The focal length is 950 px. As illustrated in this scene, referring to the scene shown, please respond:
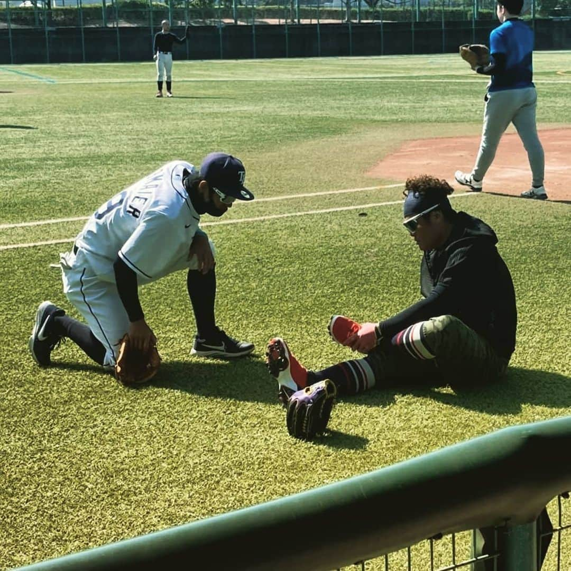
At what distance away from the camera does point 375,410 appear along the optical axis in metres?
4.83

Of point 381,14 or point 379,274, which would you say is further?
point 381,14

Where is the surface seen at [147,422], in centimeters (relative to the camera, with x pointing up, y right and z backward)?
(-68, -69, -473)

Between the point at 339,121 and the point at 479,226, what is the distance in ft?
43.4

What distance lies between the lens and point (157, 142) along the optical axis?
1523cm

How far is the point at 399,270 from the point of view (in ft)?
25.0

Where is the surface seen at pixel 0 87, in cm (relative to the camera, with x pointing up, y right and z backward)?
(601, -865, -2869)

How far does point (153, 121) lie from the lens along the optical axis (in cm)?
1844

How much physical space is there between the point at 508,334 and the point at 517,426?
11.1ft

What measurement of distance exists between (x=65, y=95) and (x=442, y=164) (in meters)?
15.3

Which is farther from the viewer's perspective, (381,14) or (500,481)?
(381,14)

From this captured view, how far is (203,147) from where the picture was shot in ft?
47.7

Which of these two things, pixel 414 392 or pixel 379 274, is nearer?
pixel 414 392

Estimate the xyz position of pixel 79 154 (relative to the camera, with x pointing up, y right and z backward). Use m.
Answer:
(1.94, -3.06, -14.03)

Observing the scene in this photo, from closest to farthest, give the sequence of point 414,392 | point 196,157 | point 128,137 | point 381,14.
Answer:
point 414,392, point 196,157, point 128,137, point 381,14

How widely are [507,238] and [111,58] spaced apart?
41.8 meters

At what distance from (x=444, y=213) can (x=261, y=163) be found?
8.33 m

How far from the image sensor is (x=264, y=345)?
5.93 metres

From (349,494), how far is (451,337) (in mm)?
3295

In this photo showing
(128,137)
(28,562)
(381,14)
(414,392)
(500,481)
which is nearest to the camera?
(500,481)

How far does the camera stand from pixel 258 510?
4.83 feet

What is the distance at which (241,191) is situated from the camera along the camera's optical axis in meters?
4.98

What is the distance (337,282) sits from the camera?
23.9 feet
